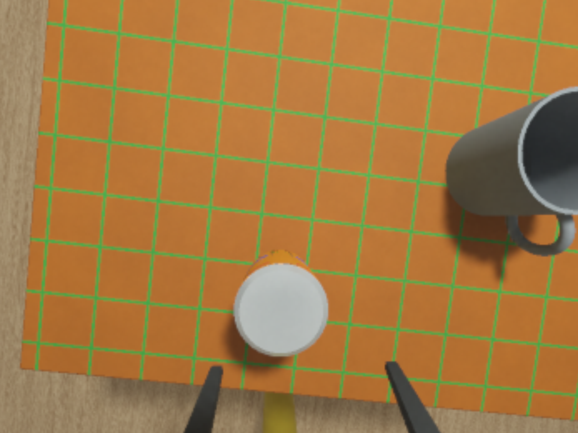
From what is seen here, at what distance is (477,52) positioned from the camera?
0.384m

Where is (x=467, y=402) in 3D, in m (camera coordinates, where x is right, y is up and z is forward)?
(0.190, -0.199, 0.380)

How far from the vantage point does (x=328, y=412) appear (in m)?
1.198

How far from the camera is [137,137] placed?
0.370 meters

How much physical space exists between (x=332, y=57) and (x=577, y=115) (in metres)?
0.217

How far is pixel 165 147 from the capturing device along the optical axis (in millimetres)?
371

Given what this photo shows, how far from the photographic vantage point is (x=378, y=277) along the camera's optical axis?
0.378 metres

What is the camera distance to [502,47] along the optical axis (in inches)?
15.14

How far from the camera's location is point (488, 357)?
38.1 centimetres

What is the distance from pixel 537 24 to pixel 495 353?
33.9 cm

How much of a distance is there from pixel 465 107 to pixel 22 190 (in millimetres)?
1274

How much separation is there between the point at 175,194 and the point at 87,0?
0.197 metres

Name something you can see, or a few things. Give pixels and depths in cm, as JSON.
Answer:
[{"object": "mug", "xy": [558, 162], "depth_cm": 34.4}, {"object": "can", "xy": [280, 305], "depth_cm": 25.2}]

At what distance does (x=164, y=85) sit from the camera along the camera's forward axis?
37.1 centimetres

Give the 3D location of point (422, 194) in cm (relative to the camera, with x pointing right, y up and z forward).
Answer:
(13.6, 2.2, 38.0)
